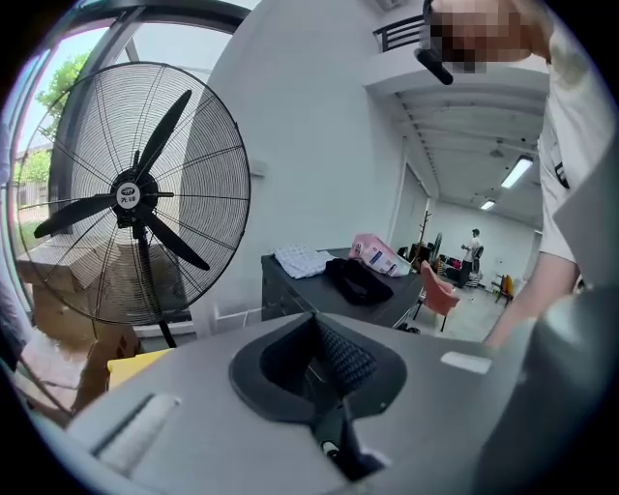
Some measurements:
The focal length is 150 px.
I need the actual distance from the surface at (355,125) to the surface at (325,200), not the on-screen one. (Unit: millimeters) Leave out the unit.
731
For the surface at (355,125) and the surface at (399,197), whose distance to the camera is larger?
surface at (399,197)
Measured from the camera, is the surface at (267,140) farther than the surface at (330,199)? True or false?
false
The surface at (325,200) is how far from the camera (millimeters)? Leave out the unit.
1042
What's the z-distance of the surface at (267,290) from the camera (millimeters)? Leave out the unit.
548
Find the depth of the surface at (431,160). (Unit: millimeters) Leave out the unit.
2352
